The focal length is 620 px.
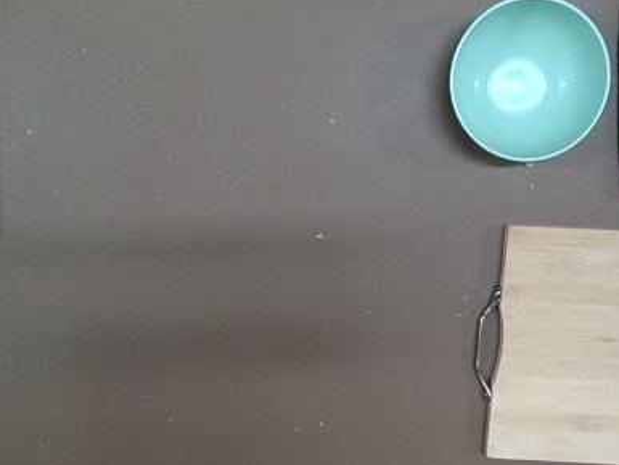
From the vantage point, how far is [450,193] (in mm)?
583

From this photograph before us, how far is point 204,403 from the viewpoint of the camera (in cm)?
63.5

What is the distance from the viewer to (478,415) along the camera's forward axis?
60.6 centimetres

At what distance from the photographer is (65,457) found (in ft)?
2.165

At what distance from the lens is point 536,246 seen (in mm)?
573

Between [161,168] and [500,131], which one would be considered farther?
[161,168]

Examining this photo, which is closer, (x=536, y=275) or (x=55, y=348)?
(x=536, y=275)

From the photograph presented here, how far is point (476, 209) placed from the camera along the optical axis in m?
0.582

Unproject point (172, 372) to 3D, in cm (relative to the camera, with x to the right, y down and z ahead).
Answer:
(-13.8, 14.3, 63.5)

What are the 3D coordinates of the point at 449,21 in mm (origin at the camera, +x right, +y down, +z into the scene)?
(126, -188, 564)

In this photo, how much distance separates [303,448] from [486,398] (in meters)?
0.195

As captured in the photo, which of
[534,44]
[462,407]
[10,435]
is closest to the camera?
[534,44]

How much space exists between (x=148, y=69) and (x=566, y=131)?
382 millimetres

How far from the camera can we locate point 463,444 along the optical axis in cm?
61.1

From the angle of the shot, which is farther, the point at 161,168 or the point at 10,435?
the point at 10,435

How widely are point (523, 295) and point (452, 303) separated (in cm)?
6.8

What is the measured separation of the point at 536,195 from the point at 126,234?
0.395 metres

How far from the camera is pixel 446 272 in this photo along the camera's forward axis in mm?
592

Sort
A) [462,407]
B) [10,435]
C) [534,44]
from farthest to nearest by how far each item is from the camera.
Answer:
1. [10,435]
2. [462,407]
3. [534,44]

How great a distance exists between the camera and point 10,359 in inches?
25.66

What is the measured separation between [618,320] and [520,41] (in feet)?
0.911

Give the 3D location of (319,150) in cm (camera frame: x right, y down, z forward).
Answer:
(1.0, -7.6, 59.1)

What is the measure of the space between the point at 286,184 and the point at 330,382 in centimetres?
20.1
